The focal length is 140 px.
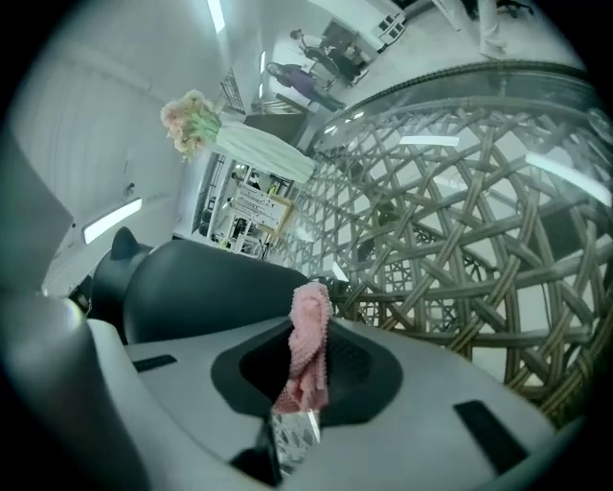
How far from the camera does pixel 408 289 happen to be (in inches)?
3.56

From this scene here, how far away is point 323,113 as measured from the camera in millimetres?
2729

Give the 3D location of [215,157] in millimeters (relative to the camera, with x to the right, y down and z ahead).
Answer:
(-1936, -1804, 2372)

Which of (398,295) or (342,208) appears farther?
(342,208)

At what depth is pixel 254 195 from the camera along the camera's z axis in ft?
1.128

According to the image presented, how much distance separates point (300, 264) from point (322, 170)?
200 millimetres

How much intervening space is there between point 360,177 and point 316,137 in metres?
0.313

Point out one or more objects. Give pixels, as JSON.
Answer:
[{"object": "pink cloth", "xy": [310, 340]}]

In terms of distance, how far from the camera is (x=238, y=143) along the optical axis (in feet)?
0.730

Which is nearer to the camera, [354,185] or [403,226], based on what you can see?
[403,226]

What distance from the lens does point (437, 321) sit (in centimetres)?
6.6

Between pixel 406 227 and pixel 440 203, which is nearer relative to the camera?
pixel 440 203

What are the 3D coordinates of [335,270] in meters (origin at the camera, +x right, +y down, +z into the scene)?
(0.029, 0.029, 0.166)

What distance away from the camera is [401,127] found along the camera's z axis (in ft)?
0.403

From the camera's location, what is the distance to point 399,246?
106 millimetres

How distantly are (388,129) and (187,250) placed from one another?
256mm

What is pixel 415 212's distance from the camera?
3.93 inches

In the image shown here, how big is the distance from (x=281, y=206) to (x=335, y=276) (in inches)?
10.31
